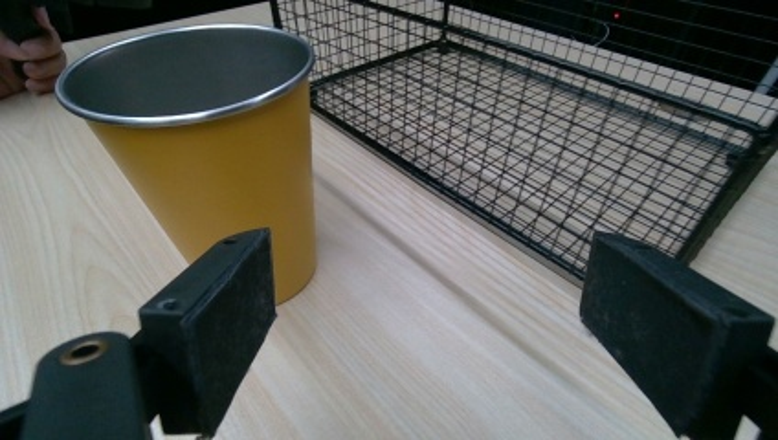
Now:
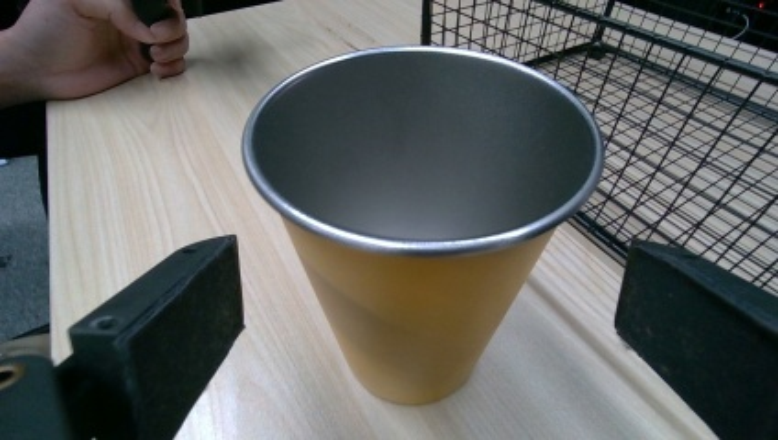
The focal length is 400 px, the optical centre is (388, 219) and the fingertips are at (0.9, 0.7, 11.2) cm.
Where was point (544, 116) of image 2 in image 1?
[294, 59]
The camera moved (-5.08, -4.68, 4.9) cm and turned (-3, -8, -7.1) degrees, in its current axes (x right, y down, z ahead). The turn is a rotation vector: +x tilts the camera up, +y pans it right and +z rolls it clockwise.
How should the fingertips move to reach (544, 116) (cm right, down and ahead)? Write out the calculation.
Match in image 1: (294, 59)
Lens distortion: small
Without the rotation = (294, 59) rotated by (3, 8, 7.1) degrees = (371, 31)
Shift in x = 371 - 544 = -173 px
Pixels from centre = 371 - 388 = -17 px
Depth = (focal length * move right - pixels from centre * move ahead) / shift = (400 * (-5.08) - (-17) * 4.9) / (-173) = (-2032 - (-83.3)) / (-173) = -1948.7 / (-173) = 11.3 cm
Right of the camera = (x - centre x) * depth / focal length = (544 - 388) * 11.3 / 400 = 4.4 cm
Down from the camera = (y - centre y) * depth / focal length = (116 - 219) * 11.3 / 400 = -2.9 cm
Offset = (right, down, depth) - fingertips = (4.4, -2.9, 11.3) - (0.9, 0.7, 11.2) = (3.5, -3.6, 0.1) cm
If I closed now, would that point be between the fingertips? no
